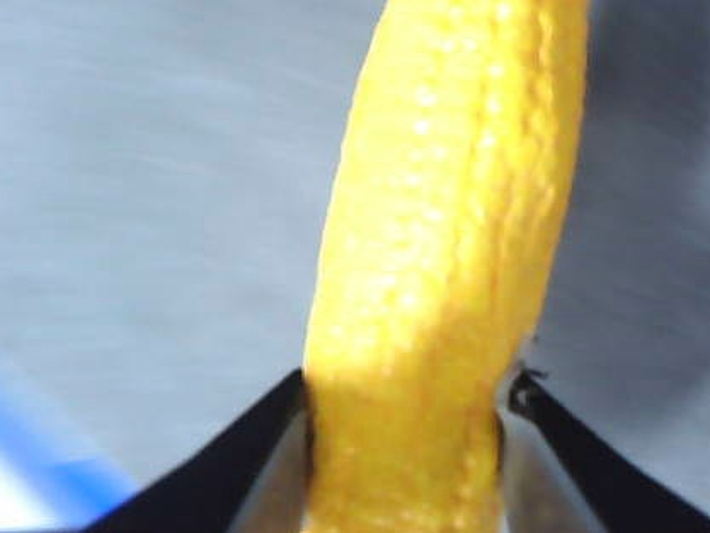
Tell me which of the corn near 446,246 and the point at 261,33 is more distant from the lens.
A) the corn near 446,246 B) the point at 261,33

B

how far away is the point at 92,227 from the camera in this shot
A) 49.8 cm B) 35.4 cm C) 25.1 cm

C

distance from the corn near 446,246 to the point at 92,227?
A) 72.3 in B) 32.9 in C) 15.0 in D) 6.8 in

D

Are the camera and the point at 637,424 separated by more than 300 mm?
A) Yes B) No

B

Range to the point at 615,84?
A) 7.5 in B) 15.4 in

A

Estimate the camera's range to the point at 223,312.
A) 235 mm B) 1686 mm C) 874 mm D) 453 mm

A

